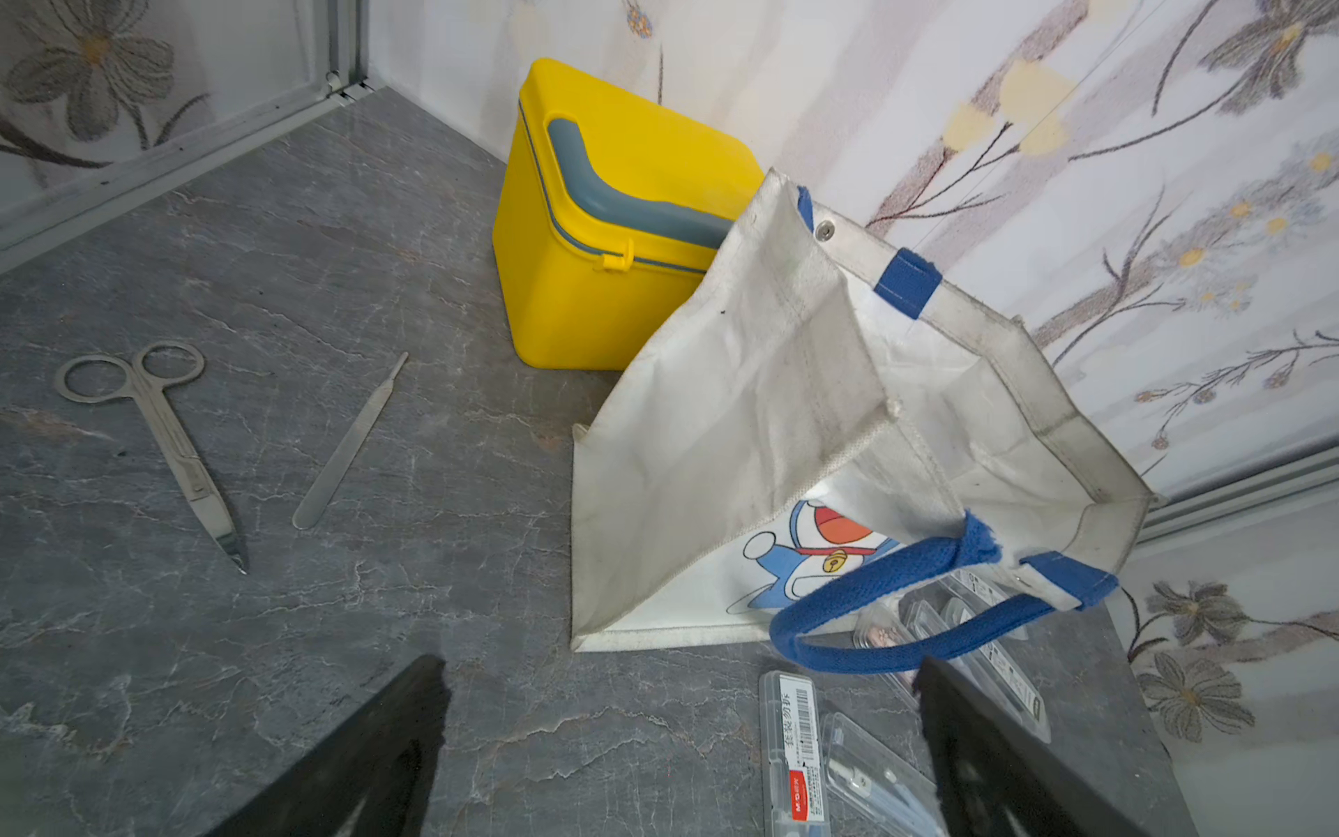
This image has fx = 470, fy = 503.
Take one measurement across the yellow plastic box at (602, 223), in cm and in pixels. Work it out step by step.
Real size ≈ 20.7 cm
Edge pixels: (540, 367), (655, 104)
Apparent size = √((655 − 540)² + (367 − 104)²) = 287 px
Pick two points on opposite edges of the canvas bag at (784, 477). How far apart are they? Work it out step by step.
Real size ≈ 27.5 cm
Edge pixels: (632, 362), (996, 637)
Apparent size = √((996 − 632)² + (637 − 362)²) = 456 px
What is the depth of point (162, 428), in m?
0.23
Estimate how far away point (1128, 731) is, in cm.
54.4
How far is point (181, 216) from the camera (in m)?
0.29
